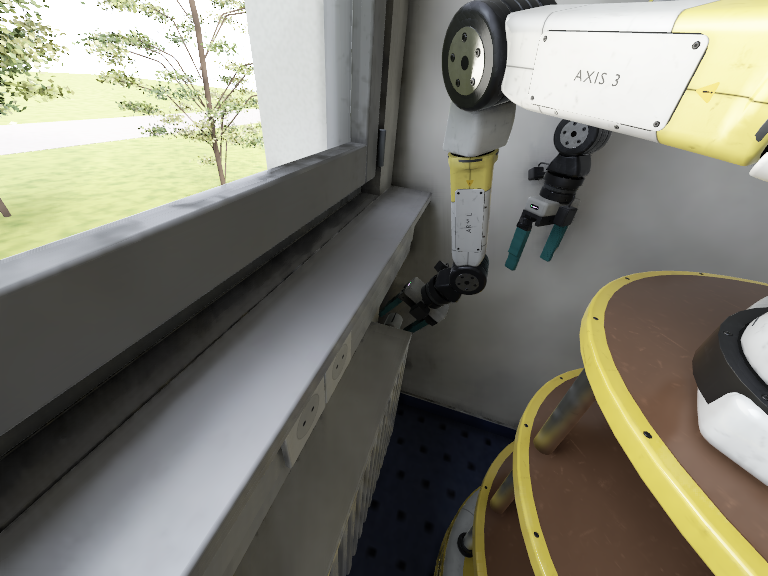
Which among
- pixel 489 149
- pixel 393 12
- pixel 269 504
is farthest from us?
pixel 393 12

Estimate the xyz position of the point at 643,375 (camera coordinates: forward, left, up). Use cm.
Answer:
(27.3, -24.1, -8.1)

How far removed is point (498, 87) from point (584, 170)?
32.9 cm

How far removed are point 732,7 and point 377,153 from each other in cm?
53.1

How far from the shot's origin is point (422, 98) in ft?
2.126

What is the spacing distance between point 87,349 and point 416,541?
1024 millimetres

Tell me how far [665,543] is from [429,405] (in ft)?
2.843

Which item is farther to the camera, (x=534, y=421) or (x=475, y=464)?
(x=475, y=464)

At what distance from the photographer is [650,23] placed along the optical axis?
0.668ft

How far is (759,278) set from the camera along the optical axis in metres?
0.635

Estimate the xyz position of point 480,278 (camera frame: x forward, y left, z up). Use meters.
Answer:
(0.557, -0.183, 0.018)

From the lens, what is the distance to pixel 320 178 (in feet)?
1.372

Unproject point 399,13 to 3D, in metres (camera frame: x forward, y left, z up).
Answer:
(0.540, -0.028, 0.504)

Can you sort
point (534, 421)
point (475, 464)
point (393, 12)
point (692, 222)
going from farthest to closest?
point (475, 464) → point (692, 222) → point (393, 12) → point (534, 421)

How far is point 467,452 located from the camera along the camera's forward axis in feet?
3.587

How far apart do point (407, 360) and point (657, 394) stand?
88.1 cm

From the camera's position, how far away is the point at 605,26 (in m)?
0.225

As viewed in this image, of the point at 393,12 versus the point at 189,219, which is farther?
the point at 393,12

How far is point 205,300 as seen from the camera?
0.322 metres

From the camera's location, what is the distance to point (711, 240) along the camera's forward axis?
2.052 ft

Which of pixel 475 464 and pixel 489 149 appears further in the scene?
pixel 475 464

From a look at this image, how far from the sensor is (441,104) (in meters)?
0.643

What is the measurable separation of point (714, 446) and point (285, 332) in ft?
1.187
